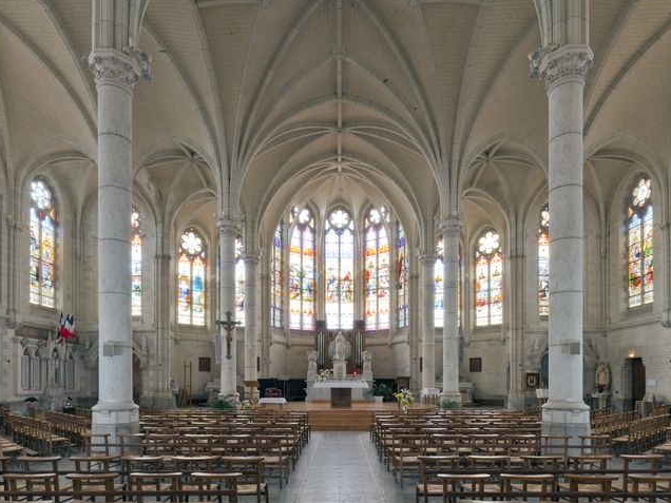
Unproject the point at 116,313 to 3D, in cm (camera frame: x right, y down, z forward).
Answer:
(-494, 140, 1604)

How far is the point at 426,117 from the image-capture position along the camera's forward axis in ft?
99.5

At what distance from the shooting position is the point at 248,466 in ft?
47.7

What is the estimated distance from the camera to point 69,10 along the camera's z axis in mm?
23095

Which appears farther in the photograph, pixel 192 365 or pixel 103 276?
pixel 192 365

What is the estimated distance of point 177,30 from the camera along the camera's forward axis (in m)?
25.7

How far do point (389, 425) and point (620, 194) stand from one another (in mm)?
23814

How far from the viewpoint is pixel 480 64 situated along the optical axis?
27937mm

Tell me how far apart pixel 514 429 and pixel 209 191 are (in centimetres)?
2820

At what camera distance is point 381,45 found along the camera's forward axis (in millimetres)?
29340

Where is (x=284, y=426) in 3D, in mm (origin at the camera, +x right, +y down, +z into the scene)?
(-1369, 4685, 19001)

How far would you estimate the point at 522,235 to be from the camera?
4148 cm

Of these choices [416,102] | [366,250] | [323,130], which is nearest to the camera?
[416,102]

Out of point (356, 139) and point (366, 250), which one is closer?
point (356, 139)

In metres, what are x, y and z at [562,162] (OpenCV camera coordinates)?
(5.11, -1.99, 15.97)

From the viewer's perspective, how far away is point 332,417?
100 ft

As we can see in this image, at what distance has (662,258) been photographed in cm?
3164

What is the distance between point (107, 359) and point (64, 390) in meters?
22.9

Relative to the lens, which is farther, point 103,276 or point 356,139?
point 356,139

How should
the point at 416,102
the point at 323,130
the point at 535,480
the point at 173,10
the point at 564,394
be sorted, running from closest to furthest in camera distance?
the point at 535,480 < the point at 564,394 < the point at 173,10 < the point at 416,102 < the point at 323,130

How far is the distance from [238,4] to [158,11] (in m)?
2.83

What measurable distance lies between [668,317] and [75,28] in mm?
25629

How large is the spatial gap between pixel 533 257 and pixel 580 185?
88.3 feet
